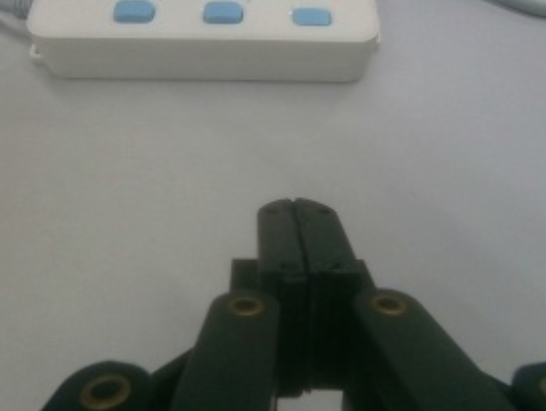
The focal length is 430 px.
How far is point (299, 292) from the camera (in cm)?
8.0
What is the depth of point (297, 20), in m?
0.203
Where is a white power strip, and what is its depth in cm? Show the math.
Pixel: (248, 22)
Edge pixels: (28, 23), (377, 23)
Size in pixels = 377 - 28 = 349 px
True size: about 16.4 cm
Depth = focal length * true size / size in pixels = 430 * 16.4 / 349 = 20.2 cm
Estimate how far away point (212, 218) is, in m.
0.189
